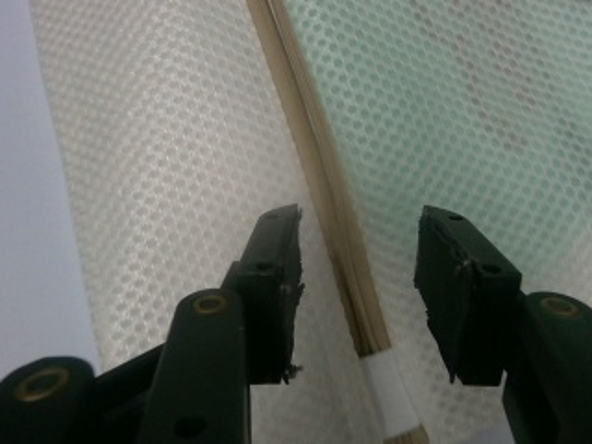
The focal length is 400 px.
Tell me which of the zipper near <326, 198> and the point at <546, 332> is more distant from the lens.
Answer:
the zipper near <326, 198>
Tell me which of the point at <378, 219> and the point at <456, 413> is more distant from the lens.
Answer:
the point at <378, 219>
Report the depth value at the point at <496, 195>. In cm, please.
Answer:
13.3 cm
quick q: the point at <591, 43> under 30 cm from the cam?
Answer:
yes
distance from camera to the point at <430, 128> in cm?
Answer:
13.7 cm
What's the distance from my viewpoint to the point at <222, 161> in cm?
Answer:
13.9 cm
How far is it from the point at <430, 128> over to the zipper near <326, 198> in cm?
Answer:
4.4 cm
